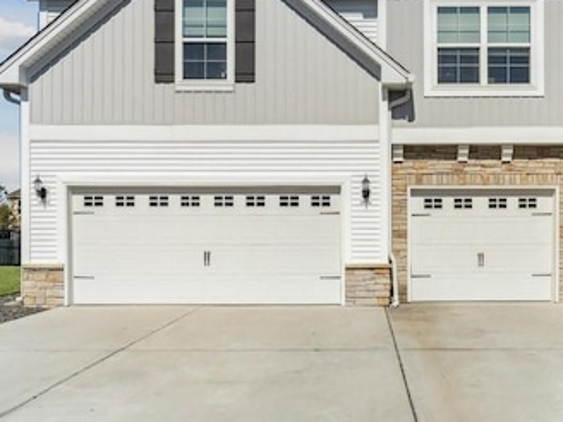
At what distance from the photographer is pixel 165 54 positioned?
1324 cm

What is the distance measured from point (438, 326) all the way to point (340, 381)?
11.9 feet

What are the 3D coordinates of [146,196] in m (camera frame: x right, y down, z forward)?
(-2.53, -0.27, 13.37)

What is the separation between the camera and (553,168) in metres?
12.9

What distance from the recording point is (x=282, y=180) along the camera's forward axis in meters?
12.9

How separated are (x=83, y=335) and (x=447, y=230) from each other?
700cm

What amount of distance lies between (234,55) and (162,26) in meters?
1.48

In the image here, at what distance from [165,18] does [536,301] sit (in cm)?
906

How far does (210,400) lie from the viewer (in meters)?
6.54

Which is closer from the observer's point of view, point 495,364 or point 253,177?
point 495,364

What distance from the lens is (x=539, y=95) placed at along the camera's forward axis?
12835 mm

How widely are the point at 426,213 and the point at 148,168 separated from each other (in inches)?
214

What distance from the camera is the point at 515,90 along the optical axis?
508 inches

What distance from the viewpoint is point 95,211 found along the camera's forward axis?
13.4 meters

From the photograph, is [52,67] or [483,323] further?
[52,67]

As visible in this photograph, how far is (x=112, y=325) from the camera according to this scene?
11032 mm

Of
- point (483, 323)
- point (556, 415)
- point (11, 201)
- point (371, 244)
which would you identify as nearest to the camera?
point (556, 415)

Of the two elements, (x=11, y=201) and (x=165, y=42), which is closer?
(x=165, y=42)

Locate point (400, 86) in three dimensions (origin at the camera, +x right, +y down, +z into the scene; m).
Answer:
(2.25, -2.34, 12.55)

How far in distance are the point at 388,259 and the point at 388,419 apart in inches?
278

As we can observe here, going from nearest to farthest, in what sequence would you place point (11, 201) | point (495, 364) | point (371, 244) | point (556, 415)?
point (556, 415), point (495, 364), point (371, 244), point (11, 201)

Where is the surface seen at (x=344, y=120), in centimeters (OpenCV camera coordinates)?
(120, -171, 1279)

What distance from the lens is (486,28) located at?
42.8ft
